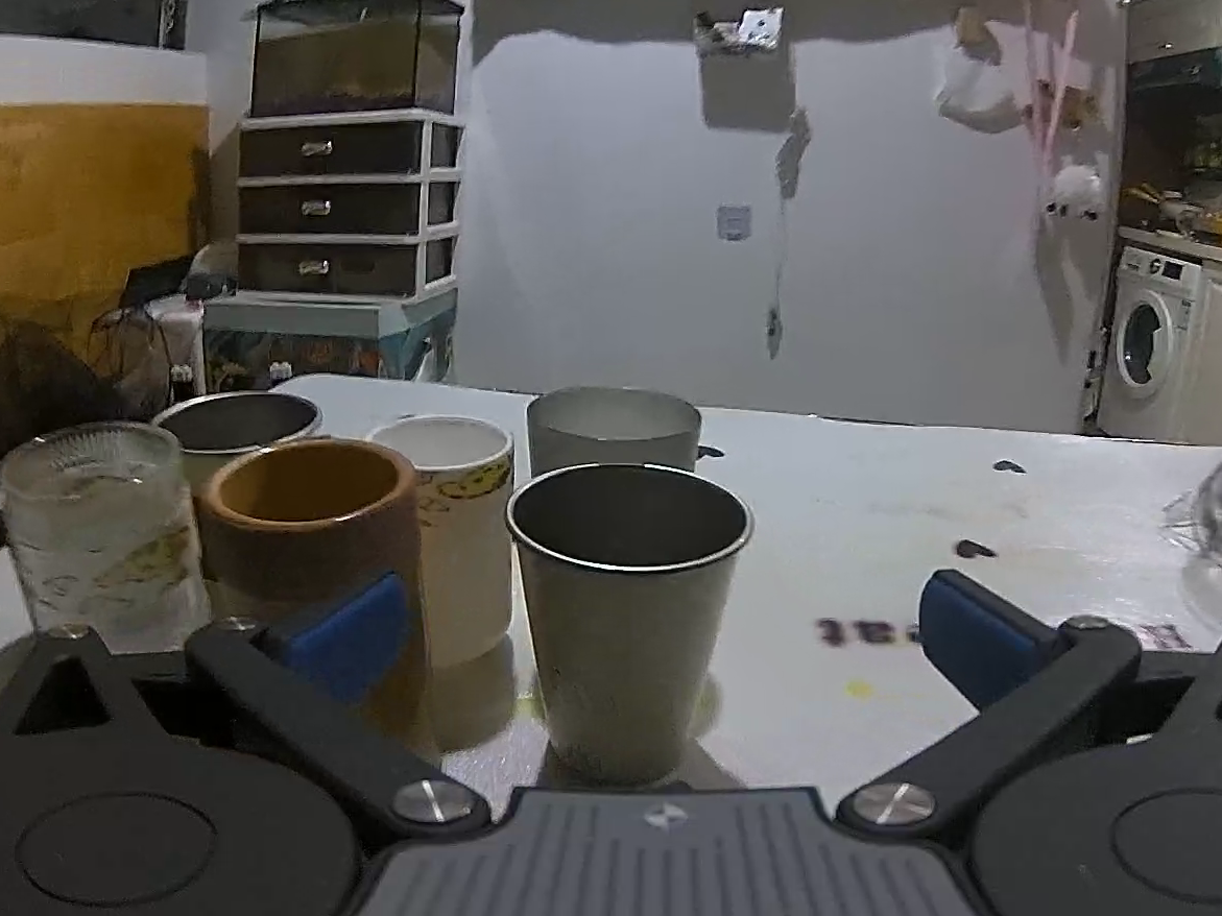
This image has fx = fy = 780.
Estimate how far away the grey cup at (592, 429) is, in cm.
32.5
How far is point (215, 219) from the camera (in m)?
1.279
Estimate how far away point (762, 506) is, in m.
0.505
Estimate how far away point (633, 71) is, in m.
1.159
